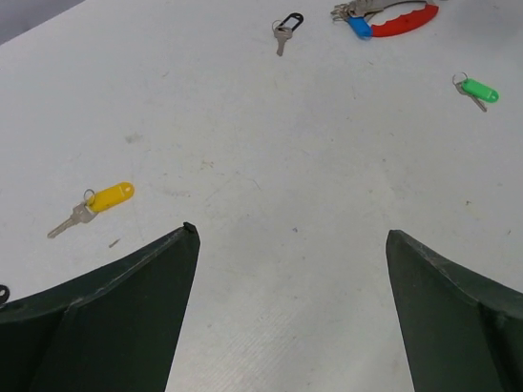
If the green key at (x=470, y=86) were moved slightly leftward in the frame, would it get farther from the bare silver key at (x=82, y=215) in the image?
no
To push the bare silver key at (x=82, y=215) off the farther of the photo's left and right edges, which side of it do I poke, right or left?
left
Suppose someone pokes the green key at (x=470, y=86) so it slides right in the picture; does it go away from the centre or toward the centre of the frame?
away from the centre
If the photo were a map with north at the top, would the green key at (x=470, y=86) be north of the bare silver key at (x=82, y=215)?
yes
